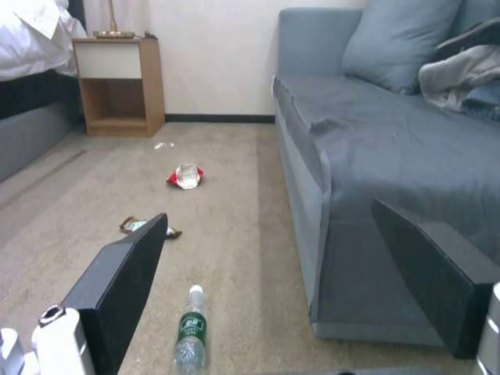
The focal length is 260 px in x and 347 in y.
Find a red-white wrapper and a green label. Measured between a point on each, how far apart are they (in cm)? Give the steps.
Red-white wrapper: pixel (185, 176), depth ≈ 109.8 cm
Green label: pixel (190, 334), depth ≈ 48.0 cm
Offset across the image ≈ 29.0 cm
Depth offset = 109.8 − 48.0 = 61.8 cm
Straight-line distance = √(offset across the image² + depth offset²) = √(29.0² + 61.8²) = 68.3 cm
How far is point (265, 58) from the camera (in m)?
1.795
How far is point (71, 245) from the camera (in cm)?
78.5
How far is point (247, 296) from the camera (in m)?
0.641
